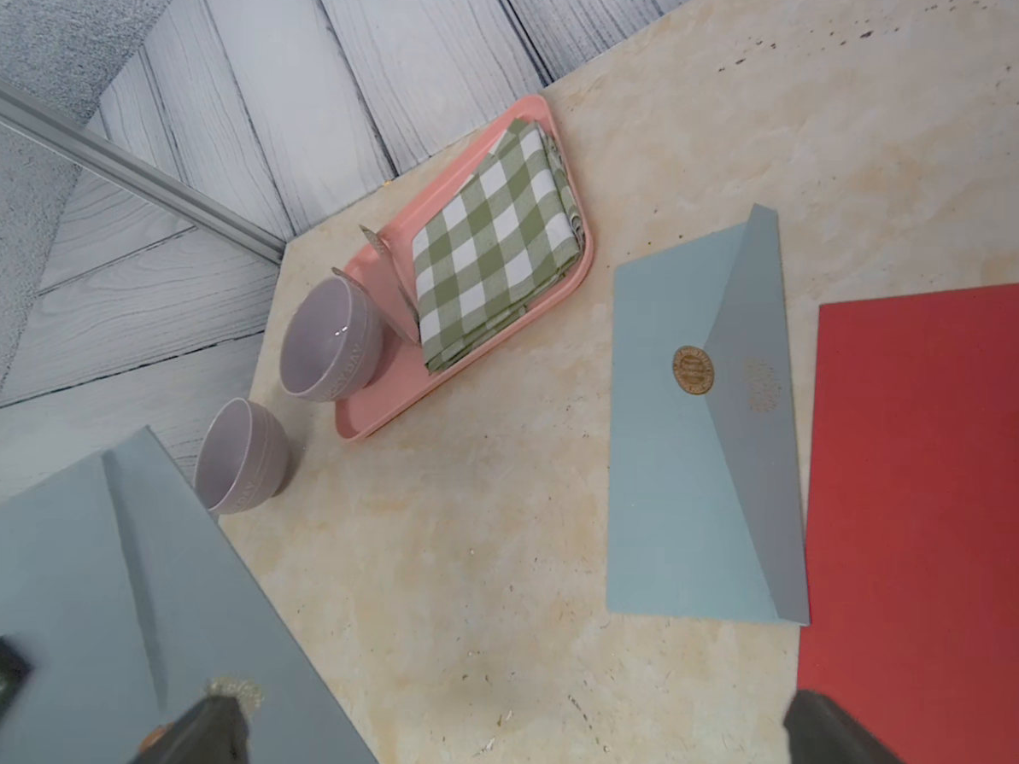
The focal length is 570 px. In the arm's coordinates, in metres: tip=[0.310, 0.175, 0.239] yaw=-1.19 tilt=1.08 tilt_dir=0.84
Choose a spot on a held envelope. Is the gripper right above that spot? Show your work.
Held envelope: pixel (108, 616)
Spot straight below the gripper: (846, 693)
Error right in the picture: about -0.175 m
Error up in the picture: about 0.020 m
Picture right, in the arm's axes = (cos(yaw), sin(yaw)) = (cos(-1.19), sin(-1.19)) = (0.372, -0.928)
Picture up, in the arm's axes = (-sin(yaw), cos(yaw)) = (0.928, 0.372)
Move = error right * picture right + error up * picture up = -0.175 * (0.372, -0.928) + 0.020 * (0.928, 0.372) = (-0.047, 0.170) m
Target = tip + move = (0.310, 0.175) + (-0.047, 0.170) = (0.263, 0.345) m
Length of the move = sqrt((-0.047)^2 + 0.170^2) = 0.176 m
Lined up (within 0.02 m)? 0.176 >= 0.02, so no
